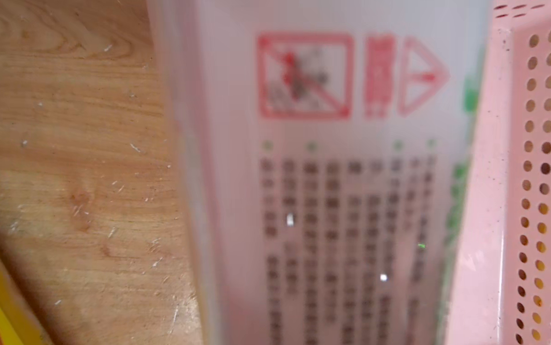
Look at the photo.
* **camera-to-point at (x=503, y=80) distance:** 22.3 cm
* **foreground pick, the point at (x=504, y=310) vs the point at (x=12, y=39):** the point at (x=12, y=39)
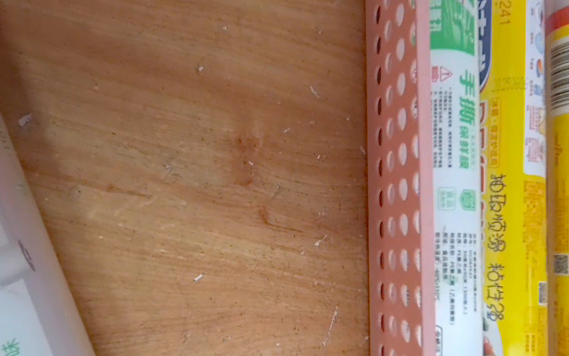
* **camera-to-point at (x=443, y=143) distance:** 22.4 cm
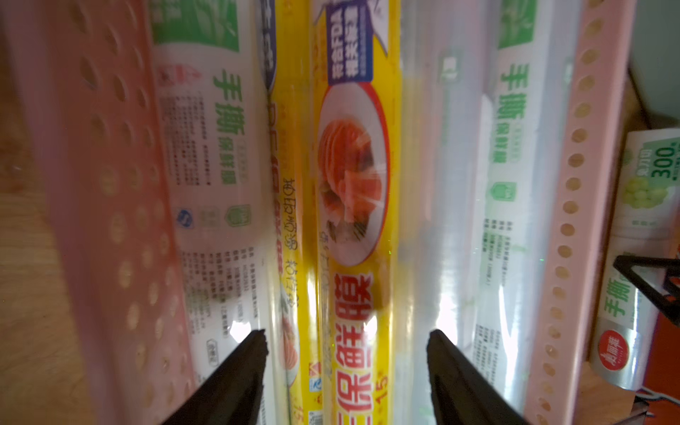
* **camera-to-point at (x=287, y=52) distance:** 11.2 cm
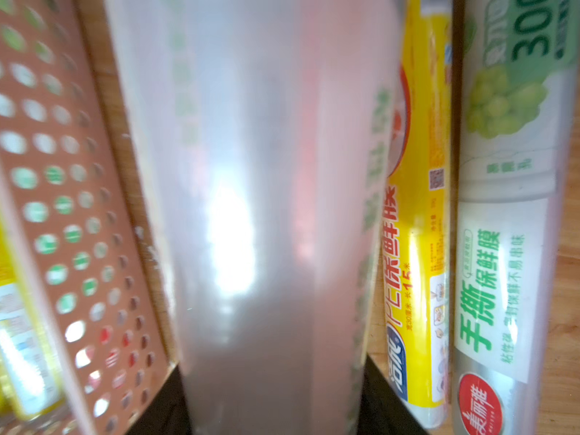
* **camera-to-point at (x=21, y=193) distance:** 10.4 cm
